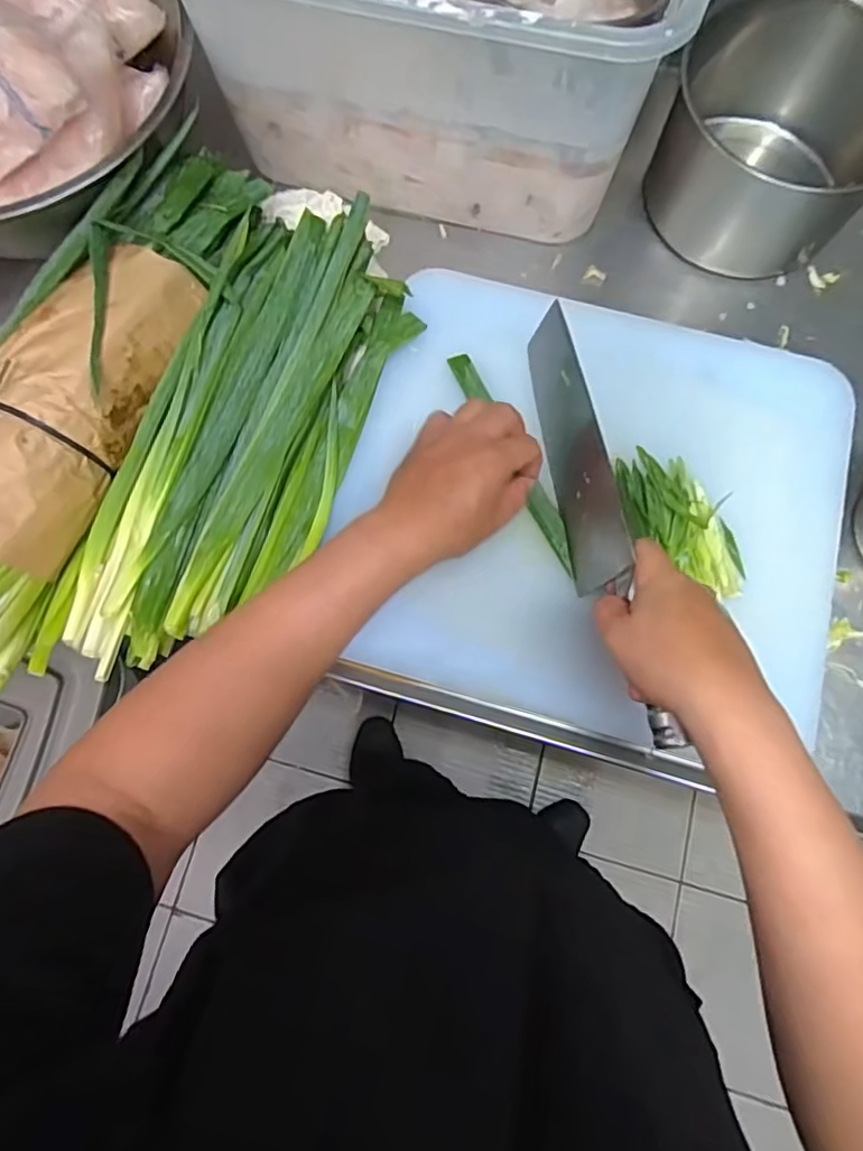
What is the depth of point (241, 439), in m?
0.46
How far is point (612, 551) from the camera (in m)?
0.46
